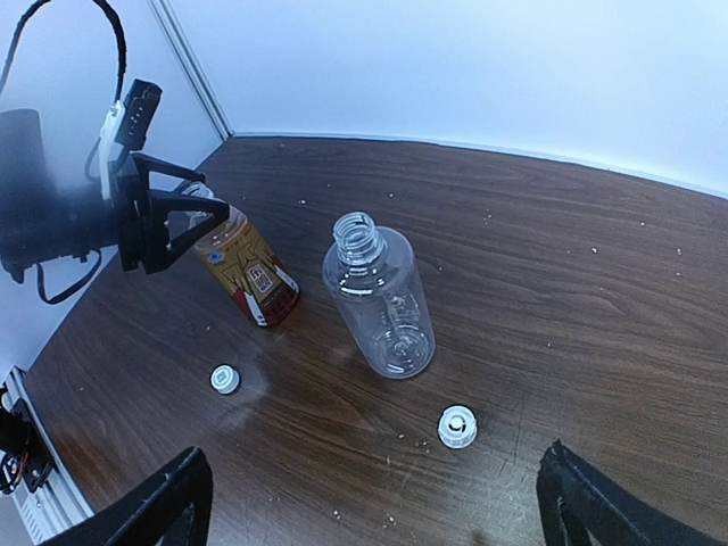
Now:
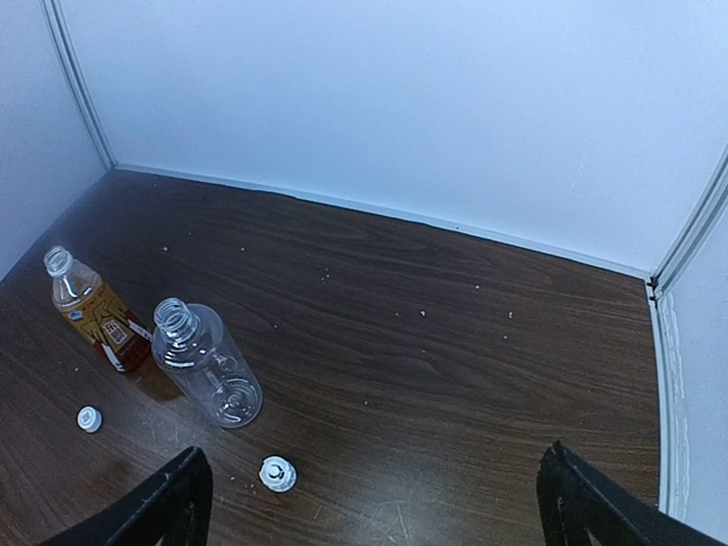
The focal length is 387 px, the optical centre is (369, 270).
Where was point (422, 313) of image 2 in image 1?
[594, 250]
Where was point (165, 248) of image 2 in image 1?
[302, 201]
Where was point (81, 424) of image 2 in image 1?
[215, 385]
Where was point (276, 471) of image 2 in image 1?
[459, 423]
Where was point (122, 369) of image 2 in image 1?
[264, 322]
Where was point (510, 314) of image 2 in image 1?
[679, 251]
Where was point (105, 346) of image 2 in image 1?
[247, 295]
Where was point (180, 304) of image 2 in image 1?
[363, 220]
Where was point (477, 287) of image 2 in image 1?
[642, 224]
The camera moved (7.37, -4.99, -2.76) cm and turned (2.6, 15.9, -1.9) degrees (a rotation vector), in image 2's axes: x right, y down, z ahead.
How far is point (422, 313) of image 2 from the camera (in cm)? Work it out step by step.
Same point in image 1: (594, 250)
Lens distortion: too large to triangulate
Estimated depth ≈ 47.1 cm
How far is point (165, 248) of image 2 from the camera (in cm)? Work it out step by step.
Same point in image 1: (302, 201)
Lens distortion: too large to triangulate
Estimated depth ≈ 56.1 cm
